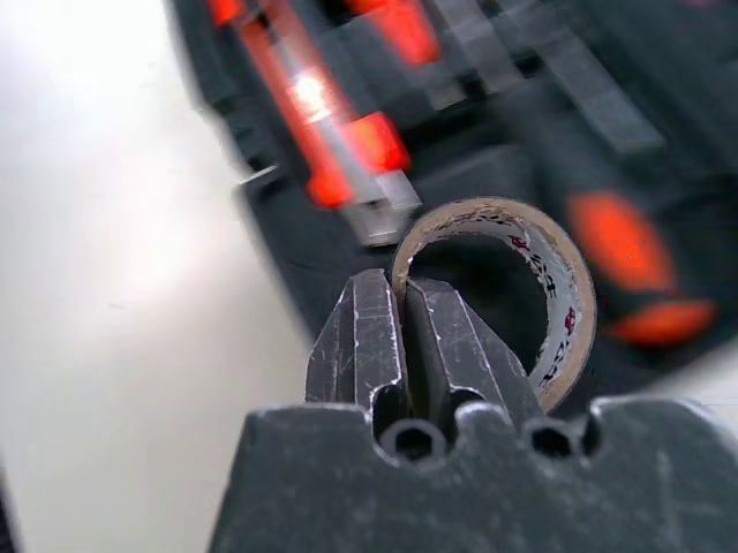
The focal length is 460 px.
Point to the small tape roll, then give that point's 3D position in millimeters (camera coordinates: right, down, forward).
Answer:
(565, 305), at (47, 8, 105)

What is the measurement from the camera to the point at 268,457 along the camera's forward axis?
1.92 inches

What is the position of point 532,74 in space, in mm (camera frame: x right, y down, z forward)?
(59, -70, 158)

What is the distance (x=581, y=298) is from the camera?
0.327 feet

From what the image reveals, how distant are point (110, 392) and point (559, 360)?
0.151m

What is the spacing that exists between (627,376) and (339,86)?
13.0cm

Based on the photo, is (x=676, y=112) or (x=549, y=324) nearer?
(x=549, y=324)

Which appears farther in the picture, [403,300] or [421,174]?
[421,174]

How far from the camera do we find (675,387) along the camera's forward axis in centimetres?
12.5

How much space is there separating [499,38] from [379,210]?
0.263 feet

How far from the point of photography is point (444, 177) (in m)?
0.144

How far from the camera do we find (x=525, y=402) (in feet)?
0.202

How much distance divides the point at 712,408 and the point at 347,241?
11.4cm

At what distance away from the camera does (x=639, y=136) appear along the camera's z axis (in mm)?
141

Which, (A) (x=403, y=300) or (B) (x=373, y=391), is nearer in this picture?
(B) (x=373, y=391)

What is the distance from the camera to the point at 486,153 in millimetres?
146

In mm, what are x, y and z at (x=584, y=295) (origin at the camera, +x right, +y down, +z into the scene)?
(49, 5, 100)

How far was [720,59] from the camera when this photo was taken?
0.141 meters
